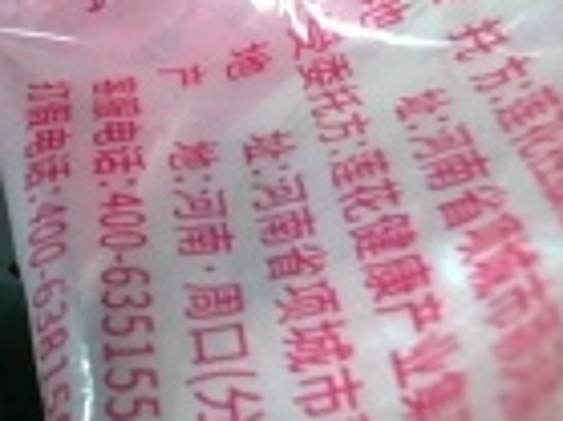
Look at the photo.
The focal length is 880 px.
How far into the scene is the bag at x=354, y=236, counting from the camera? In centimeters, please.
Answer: around 8.3 centimeters
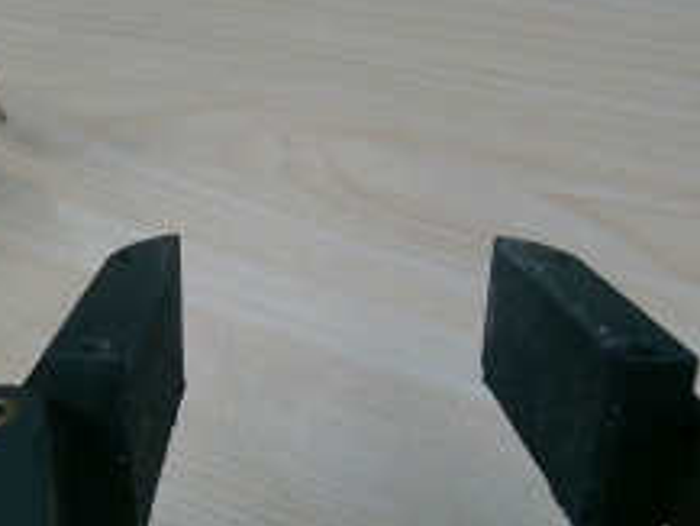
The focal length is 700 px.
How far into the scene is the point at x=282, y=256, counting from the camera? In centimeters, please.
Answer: around 19.4 centimeters
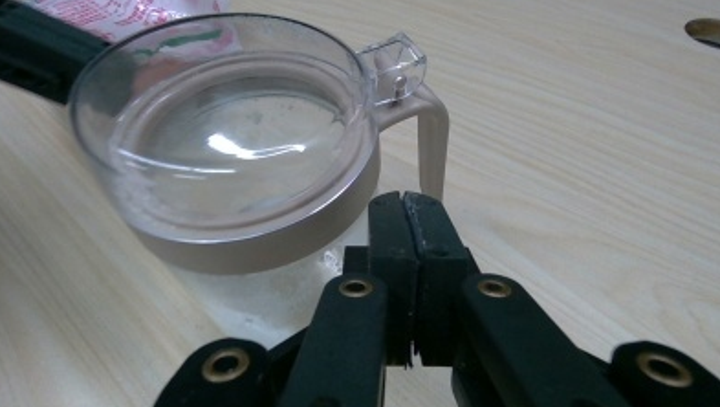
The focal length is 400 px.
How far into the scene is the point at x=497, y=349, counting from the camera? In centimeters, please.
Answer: around 5.7 centimeters
